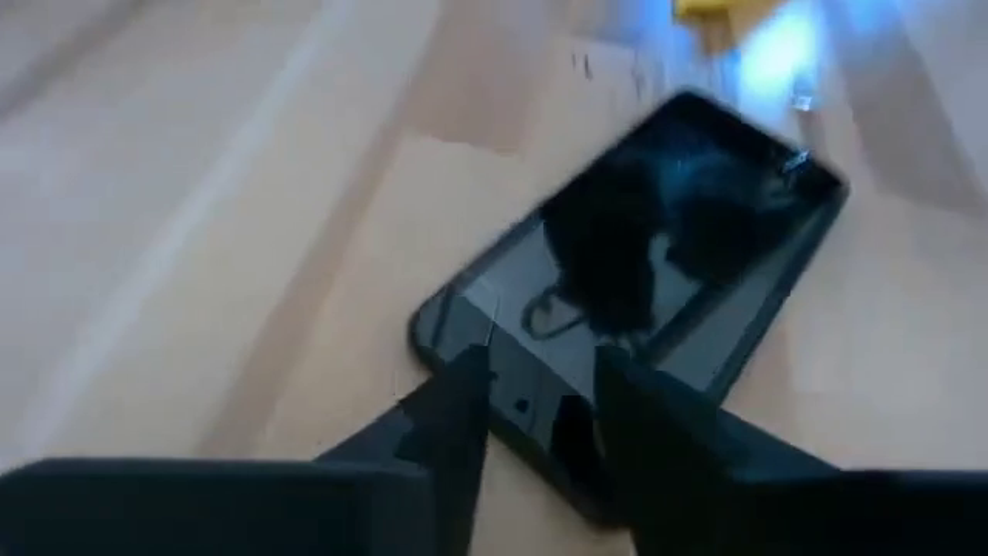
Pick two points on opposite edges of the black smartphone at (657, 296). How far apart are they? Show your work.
Real size ≈ 8.2 cm
Endpoints: (551, 196), (738, 373)
Size in pixels = √((738 − 551)² + (373 − 196)²) = 257 px
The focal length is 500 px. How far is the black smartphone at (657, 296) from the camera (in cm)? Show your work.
Distance = focal length × real size / size in pixels = 500 × 8.2 / 257 = 16.0 cm
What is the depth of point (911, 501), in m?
0.034
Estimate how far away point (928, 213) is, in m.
0.204
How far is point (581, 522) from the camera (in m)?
0.123
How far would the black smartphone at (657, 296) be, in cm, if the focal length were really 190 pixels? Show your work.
Distance = focal length × real size / size in pixels = 190 × 8.2 / 257 = 6.1 cm
